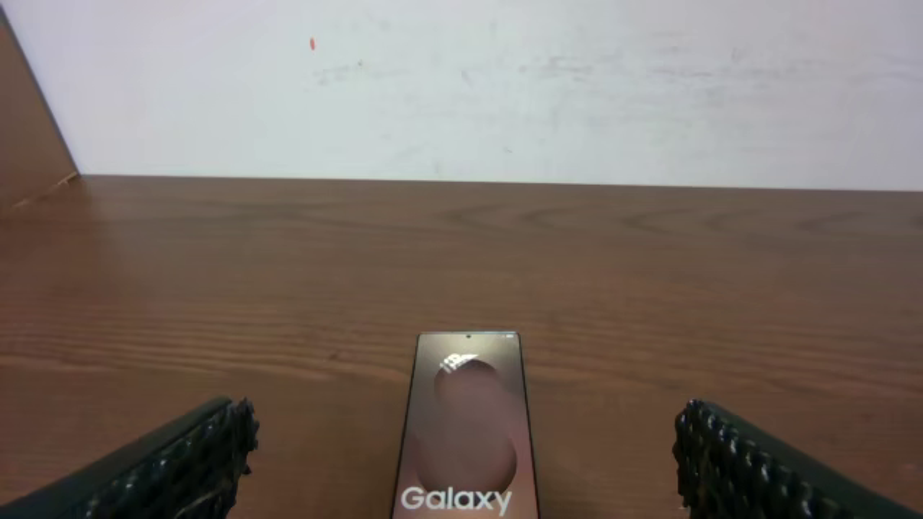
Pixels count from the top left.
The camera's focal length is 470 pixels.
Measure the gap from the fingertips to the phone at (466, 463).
181 mm
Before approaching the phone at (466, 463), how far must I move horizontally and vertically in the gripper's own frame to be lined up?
right by 1 mm, down by 143 mm
